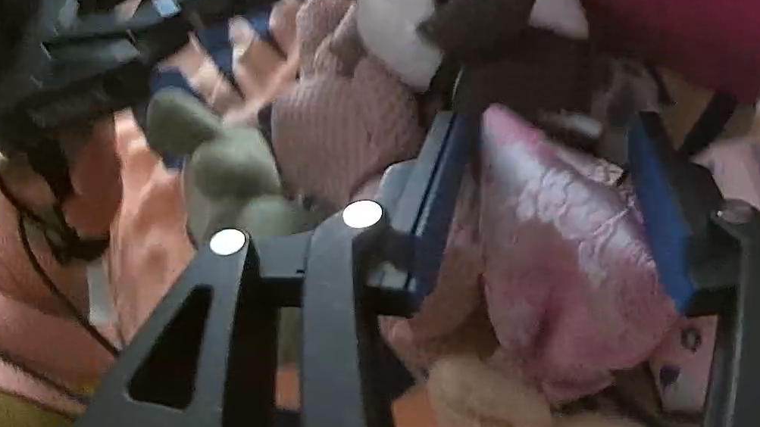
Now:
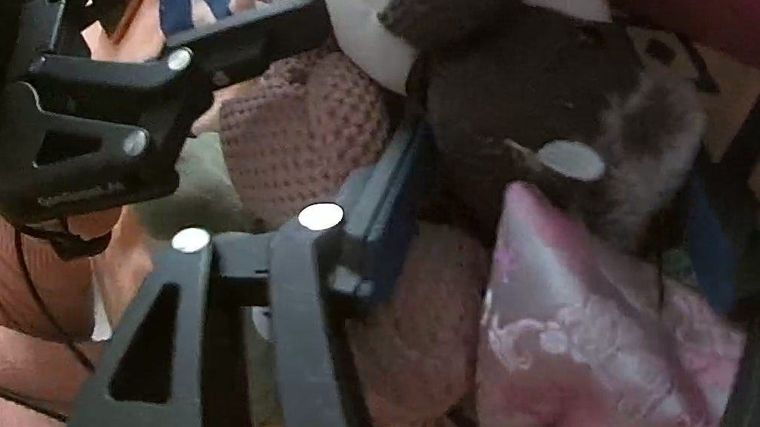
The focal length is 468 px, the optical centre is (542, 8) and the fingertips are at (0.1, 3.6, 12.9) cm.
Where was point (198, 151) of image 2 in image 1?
[237, 135]
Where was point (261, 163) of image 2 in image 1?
[307, 131]
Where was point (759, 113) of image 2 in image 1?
[706, 120]
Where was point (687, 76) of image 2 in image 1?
[649, 85]
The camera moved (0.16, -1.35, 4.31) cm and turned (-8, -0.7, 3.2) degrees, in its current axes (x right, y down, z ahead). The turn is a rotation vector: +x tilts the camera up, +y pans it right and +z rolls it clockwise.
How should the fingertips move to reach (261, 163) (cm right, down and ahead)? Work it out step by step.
Same point in image 1: (307, 131)
Lens distortion: too large to triangulate
Depth: about 11.4 cm
Right of the camera: about -8.3 cm
Down from the camera: about 4.6 cm
Offset = (right, down, depth) - fingertips = (-8.3, 4.6, 11.4) - (0.1, 3.6, 12.9) = (-8.4, 1.0, -1.5) cm
If I closed now, would that point be between the fingertips? no
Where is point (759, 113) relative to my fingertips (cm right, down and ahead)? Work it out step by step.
Same point in image 1: (706, 120)
Lens distortion: large, but it has little effect on this depth
Corrected for the turn = (706, 120) rotated by (8, 0.7, -3.2) degrees = (713, 44)
Shift in y = 44 - 113 = -69 px
Pixels from centre = 44 - 8 = 36 px
Depth = (focal length * move down - pixels from centre * move ahead) / shift = (468 * (-1.35) - 36 * 4.31) / (-69) = (-631.8 - 155.16) / (-69) = -786.96 / (-69) = 11.4 cm
Right of the camera: about 5.8 cm
Down from the camera: about 2.8 cm
Offset = (right, down, depth) - fingertips = (5.8, 2.8, 11.4) - (0.1, 3.6, 12.9) = (5.7, -0.8, -1.5) cm
If I closed now, would that point be between the fingertips? no
